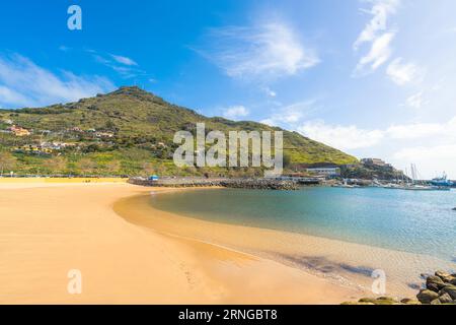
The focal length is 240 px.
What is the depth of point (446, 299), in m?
6.268
